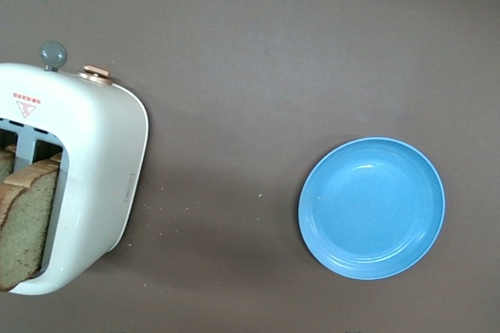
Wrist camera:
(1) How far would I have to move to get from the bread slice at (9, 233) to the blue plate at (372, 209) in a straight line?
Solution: 424 mm
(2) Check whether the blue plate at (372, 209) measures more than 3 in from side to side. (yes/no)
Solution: yes
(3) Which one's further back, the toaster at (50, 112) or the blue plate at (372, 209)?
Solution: the blue plate
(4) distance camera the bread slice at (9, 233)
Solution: 294 mm
